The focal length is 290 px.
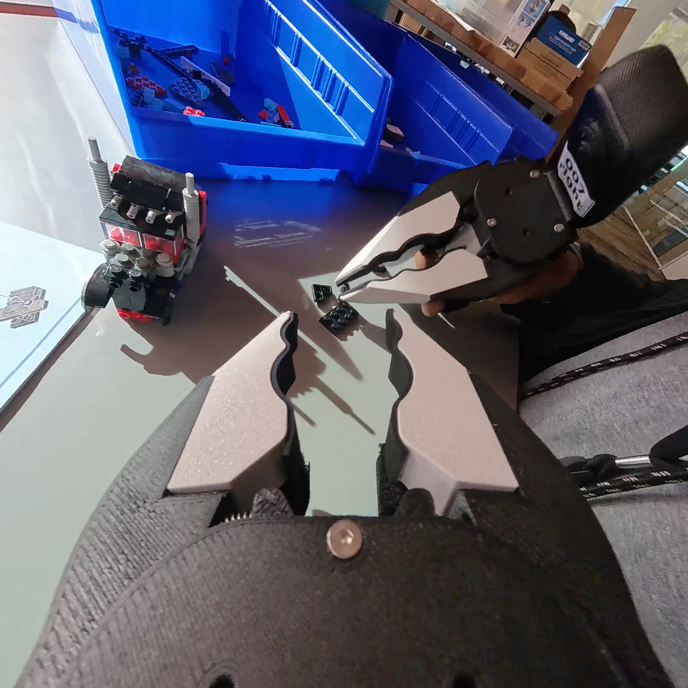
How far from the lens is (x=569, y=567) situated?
5.0cm

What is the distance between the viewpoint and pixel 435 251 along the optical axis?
241 mm

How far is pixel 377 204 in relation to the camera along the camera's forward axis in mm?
343

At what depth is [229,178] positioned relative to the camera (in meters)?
0.262

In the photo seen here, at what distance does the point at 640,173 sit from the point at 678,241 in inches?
219.48

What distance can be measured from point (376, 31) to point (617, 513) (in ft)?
2.108

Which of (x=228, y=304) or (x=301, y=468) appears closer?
(x=301, y=468)

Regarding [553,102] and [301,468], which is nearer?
[301,468]

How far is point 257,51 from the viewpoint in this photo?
0.362m

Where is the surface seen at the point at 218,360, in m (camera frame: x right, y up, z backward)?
(-0.074, -0.010, -0.169)

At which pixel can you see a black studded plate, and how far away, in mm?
(337, 321), 217 mm

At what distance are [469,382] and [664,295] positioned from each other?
0.279 meters

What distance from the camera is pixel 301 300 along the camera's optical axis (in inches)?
8.61

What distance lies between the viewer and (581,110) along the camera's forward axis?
13.5cm

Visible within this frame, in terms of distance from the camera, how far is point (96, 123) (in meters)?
0.235

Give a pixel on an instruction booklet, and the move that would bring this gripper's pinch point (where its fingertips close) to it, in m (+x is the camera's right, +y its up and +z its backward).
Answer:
(29,297), offset (-0.161, 0.007, 0.005)

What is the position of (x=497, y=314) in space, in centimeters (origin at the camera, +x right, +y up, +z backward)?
(16.8, 3.3, -31.6)

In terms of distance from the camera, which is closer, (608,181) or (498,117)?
(608,181)

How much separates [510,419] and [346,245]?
23.4 cm
